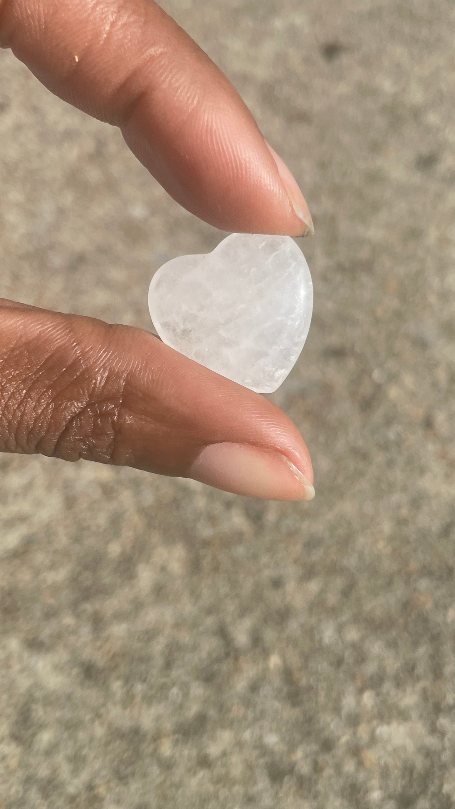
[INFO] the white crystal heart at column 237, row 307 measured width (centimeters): 2.0
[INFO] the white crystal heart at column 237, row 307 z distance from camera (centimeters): 11.8
